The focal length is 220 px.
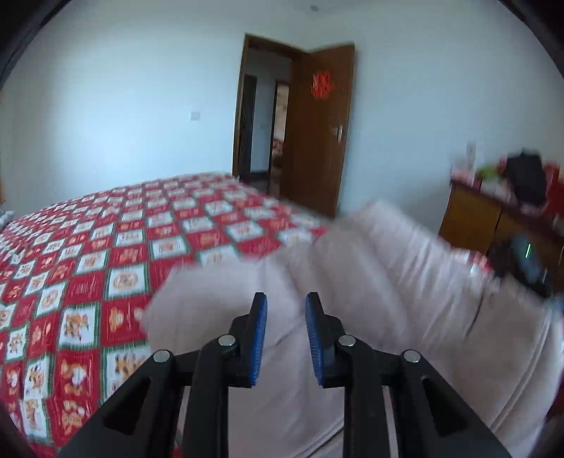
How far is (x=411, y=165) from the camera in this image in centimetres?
147.4

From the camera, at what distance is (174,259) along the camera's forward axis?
15.01 inches

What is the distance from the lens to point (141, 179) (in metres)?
1.587

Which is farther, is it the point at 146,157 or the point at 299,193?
the point at 299,193

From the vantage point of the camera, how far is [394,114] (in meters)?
1.449

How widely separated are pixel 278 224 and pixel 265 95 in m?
3.837

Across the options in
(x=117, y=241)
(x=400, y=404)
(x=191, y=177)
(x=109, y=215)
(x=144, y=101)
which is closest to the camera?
(x=400, y=404)

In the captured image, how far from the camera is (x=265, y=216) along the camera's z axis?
0.610m

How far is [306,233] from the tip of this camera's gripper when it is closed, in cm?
40.9

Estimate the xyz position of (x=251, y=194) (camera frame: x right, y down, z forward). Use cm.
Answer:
(-12.6, -18.5, 80.1)

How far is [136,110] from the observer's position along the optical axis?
1.282 m

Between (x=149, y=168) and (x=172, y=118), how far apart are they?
0.506 metres

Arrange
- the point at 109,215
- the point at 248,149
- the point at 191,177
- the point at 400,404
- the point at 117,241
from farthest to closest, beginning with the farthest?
the point at 248,149 > the point at 191,177 > the point at 109,215 > the point at 117,241 > the point at 400,404

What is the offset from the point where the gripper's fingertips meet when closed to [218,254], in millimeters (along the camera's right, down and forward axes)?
(-130, -13, 282)

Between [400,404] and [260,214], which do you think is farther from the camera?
[260,214]

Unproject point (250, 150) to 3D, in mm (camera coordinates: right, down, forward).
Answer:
(-634, -1690, 3674)

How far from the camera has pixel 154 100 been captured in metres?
1.340

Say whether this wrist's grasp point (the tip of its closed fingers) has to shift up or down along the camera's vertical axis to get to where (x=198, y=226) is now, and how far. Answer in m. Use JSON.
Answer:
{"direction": "up", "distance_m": 0.077}

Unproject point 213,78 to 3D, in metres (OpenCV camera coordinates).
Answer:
(-0.679, -1.573, 1.551)

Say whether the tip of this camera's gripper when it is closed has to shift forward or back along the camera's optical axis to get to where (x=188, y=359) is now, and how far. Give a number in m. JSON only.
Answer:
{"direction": "back", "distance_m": 0.064}

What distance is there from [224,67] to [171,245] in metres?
2.082

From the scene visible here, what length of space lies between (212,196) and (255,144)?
3.400 meters

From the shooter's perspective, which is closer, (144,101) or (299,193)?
(144,101)

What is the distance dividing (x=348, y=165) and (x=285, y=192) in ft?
3.412

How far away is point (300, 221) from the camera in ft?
1.965

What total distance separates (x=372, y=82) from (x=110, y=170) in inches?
98.17

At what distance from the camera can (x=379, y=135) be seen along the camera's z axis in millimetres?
1640
